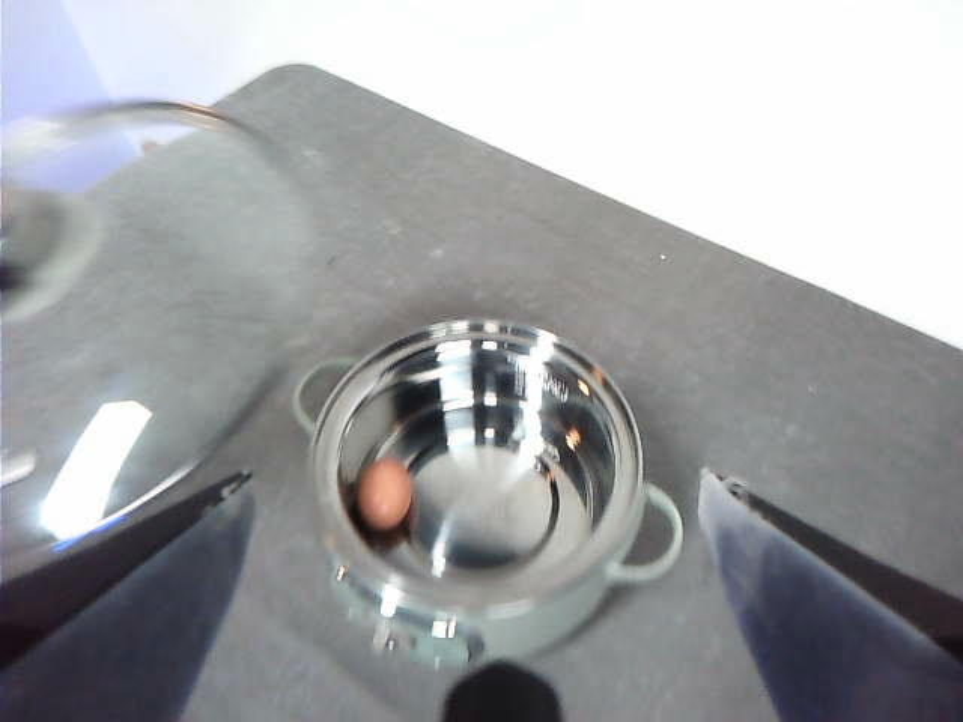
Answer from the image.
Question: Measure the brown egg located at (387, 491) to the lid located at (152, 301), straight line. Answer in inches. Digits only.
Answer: 15.7

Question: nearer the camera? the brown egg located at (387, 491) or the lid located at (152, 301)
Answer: brown egg

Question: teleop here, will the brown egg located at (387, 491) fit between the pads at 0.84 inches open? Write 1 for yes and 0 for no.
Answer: 0

